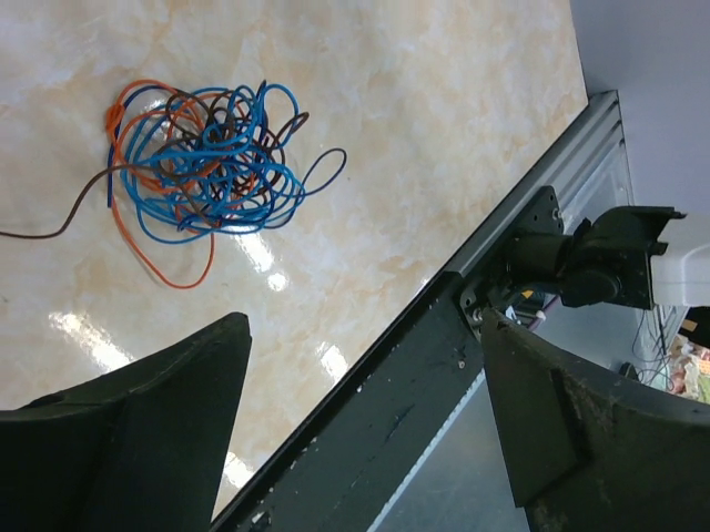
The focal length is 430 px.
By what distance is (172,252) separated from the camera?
0.253 m

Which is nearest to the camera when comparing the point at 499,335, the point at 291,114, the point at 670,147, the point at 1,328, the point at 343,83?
the point at 499,335

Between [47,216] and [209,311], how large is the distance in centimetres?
10.0

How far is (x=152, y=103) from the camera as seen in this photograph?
236 millimetres

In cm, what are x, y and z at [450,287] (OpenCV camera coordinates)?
(8.7, 2.0, 41.8)

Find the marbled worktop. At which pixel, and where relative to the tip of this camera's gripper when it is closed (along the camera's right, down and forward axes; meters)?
(444, 111), offset (0.073, -0.157, 0.235)

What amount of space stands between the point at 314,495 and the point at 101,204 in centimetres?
26.3

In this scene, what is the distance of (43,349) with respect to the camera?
8.62 inches

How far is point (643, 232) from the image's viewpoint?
350 mm

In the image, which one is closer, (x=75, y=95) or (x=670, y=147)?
(x=75, y=95)

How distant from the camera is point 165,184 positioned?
232 mm

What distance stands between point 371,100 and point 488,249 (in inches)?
7.82

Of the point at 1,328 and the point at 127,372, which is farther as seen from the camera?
the point at 1,328

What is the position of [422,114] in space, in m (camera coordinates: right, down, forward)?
(0.052, -0.129, 0.367)

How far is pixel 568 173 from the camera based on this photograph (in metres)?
0.535

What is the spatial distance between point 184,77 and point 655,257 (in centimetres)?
35.3

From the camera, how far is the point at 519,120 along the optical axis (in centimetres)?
45.9

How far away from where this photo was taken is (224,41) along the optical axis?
25.6 cm
